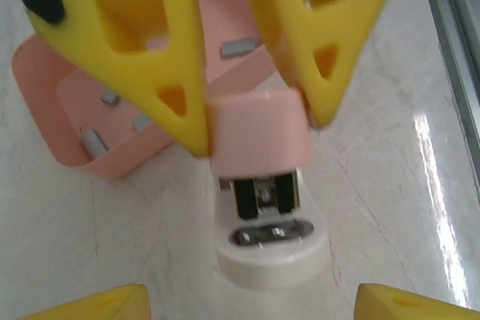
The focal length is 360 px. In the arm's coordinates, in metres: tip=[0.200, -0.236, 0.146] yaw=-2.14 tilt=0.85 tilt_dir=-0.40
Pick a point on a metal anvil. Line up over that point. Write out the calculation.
Metal anvil: pixel (272, 236)
Where the gripper would land: (252, 303)
Gap right in the image ≈ 0.009 m
Gap up in the image ≈ 0.014 m
Image right, in the arm's axes = (cos(yaw), sin(yaw)) = (cos(-2.14), sin(-2.14)) = (-0.539, -0.842)
Image up, in the arm's axes = (-sin(yaw), cos(yaw)) = (0.842, -0.539)
Move = gap right × image right + gap up × image up = 0.009 × (-0.539, -0.842) + 0.014 × (0.842, -0.539) = (0.007, -0.015) m
New position = tip + move = (0.200, -0.236) + (0.007, -0.015) = (0.207, -0.251) m
Distance to move = √(0.007² + (-0.015)²) = 0.017 m
Lined up before the move (within 0.02 m)? 0.017 < 0.02, so yes
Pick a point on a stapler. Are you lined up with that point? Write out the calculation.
Stapler: pixel (259, 128)
Where the gripper would land: (252, 303)
Gap right in the image ≈ 0.009 m
Gap up in the image ≈ 0.031 m
Image right, in the arm's axes = (cos(yaw), sin(yaw)) = (cos(-2.14), sin(-2.14)) = (-0.539, -0.842)
Image up, in the arm's axes = (-sin(yaw), cos(yaw)) = (0.842, -0.539)
Move = gap right × image right + gap up × image up = 0.009 × (-0.539, -0.842) + 0.031 × (0.842, -0.539) = (0.021, -0.024) m
New position = tip + move = (0.200, -0.236) + (0.021, -0.024) = (0.221, -0.260) m
Distance to move = √(0.021² + (-0.024)²) = 0.032 m
Lined up (within 0.02 m)? 0.032 ≥ 0.02, so no
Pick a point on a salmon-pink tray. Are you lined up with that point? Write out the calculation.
Salmon-pink tray: pixel (42, 74)
Where the gripper would land: (252, 303)
Gap right in the image ≈ -0.194 m
Gap up in the image ≈ 0.180 m
Image right, in the arm's axes = (cos(yaw), sin(yaw)) = (cos(-2.14), sin(-2.14)) = (-0.539, -0.842)
Image up, in the arm's axes = (-sin(yaw), cos(yaw)) = (0.842, -0.539)
Move = gap right × image right + gap up × image up = -0.194 × (-0.539, -0.842) + 0.180 × (0.842, -0.539) = (0.256, 0.066) m
New position = tip + move = (0.200, -0.236) + (0.256, 0.066) = (0.456, -0.170) m
Distance to move = √(0.256² + 0.066²) = 0.264 m
Lined up (within 0.02 m)? 0.264 ≥ 0.02, so no
